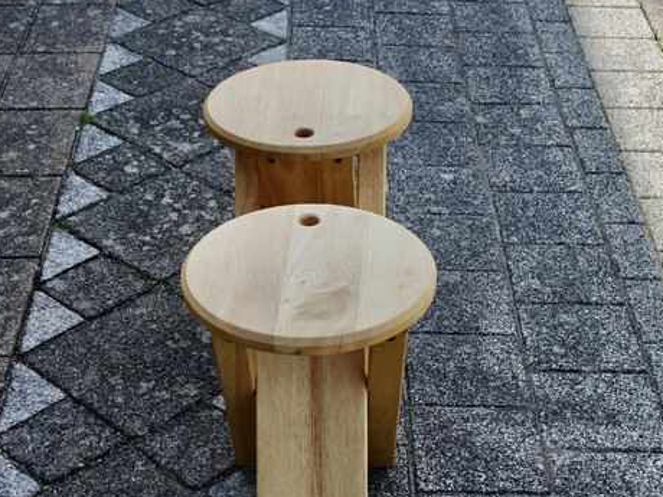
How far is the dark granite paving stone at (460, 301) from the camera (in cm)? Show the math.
Opposite edges: (417, 326), (513, 328)
Real size ~ 33.9 cm
Size in the image = sqrt((513 - 417)**2 + (328 - 326)**2) = 96 px
Focal length ~ 1040 px
Depth = focal length * real size / size in the image = 1040 * 33.9 / 96 = 367.2 cm
